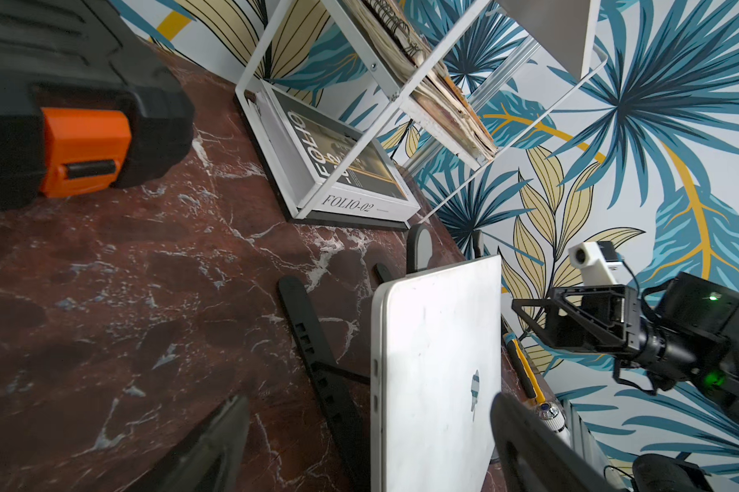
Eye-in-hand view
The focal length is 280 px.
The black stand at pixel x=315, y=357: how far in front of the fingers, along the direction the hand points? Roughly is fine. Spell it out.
Eleven centimetres.

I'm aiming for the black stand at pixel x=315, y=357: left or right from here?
Left.

